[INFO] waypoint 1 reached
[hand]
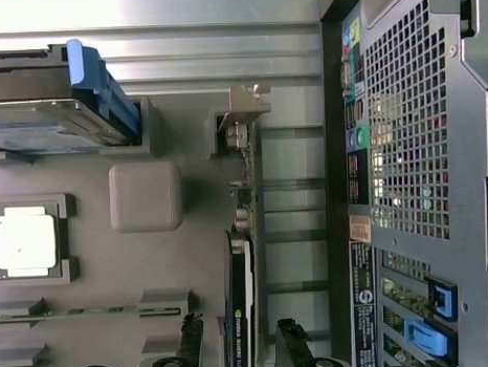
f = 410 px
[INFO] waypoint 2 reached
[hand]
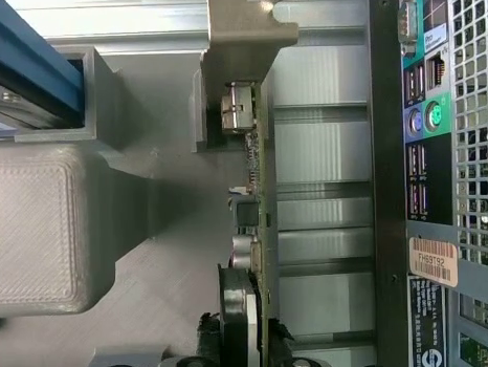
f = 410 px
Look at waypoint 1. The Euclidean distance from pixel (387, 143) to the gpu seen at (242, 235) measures 9.9cm.
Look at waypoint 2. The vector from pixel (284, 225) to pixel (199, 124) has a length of 7.5cm.
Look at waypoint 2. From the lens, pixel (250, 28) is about 9.0cm away.
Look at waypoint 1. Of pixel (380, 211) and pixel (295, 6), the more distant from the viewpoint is pixel (295, 6).
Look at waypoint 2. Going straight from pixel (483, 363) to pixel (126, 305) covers 17.8cm.
